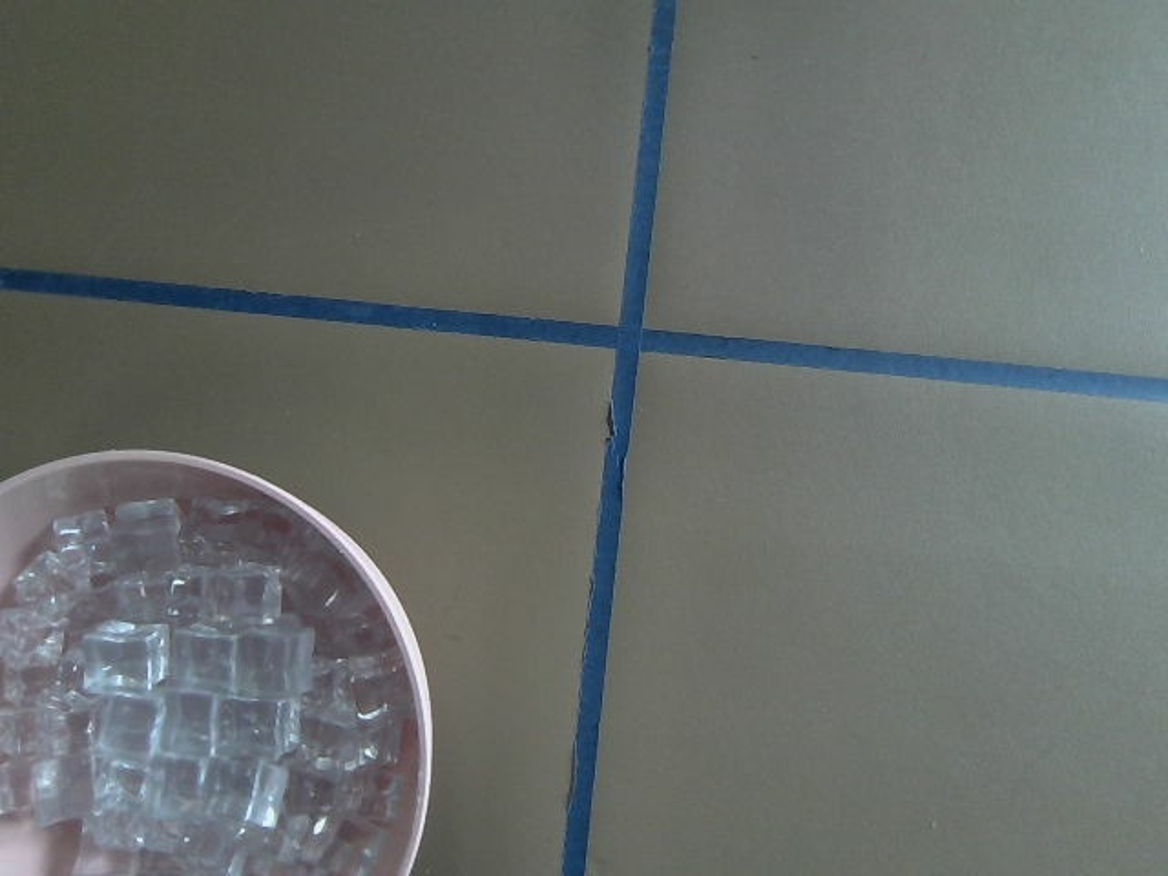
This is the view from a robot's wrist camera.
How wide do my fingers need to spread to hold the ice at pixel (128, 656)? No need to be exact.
Approximately 3cm.

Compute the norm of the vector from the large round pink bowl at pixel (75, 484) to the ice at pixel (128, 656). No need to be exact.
Roughly 7cm.

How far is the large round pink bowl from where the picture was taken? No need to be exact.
It's roughly 30cm from the lens.

